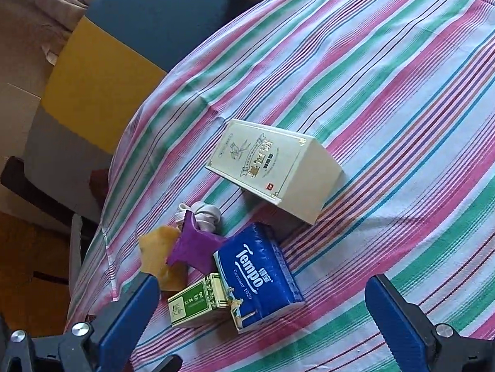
Measure the green box near (202, 302) to the blue Tempo tissue pack near (260, 286), straight line.
A) 15 mm
B) 30 mm
C) 60 mm
C
how wide would u say the cream box near (285, 167) is
A) 49 mm
B) 17 mm
C) 29 mm
A
distance camera the green box near (202, 302)
A) 198 mm
B) 98 mm
A
